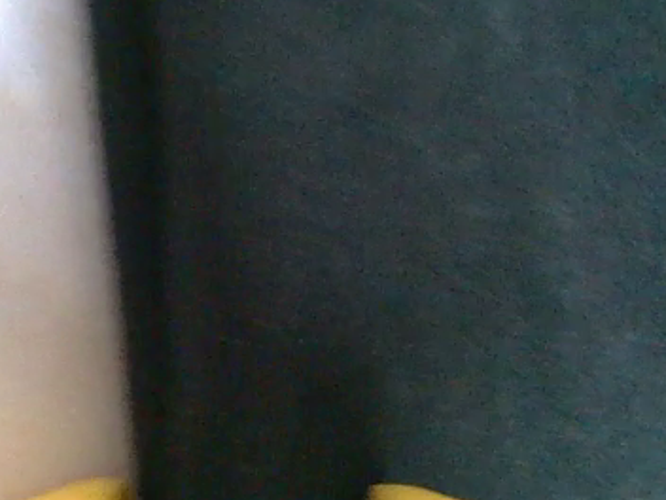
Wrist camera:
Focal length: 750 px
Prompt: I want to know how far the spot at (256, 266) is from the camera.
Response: approximately 0.092 m

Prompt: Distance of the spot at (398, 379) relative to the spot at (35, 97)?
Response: approximately 0.060 m

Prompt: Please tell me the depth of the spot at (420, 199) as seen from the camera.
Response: approximately 0.103 m

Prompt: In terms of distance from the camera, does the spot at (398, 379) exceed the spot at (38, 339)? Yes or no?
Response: yes

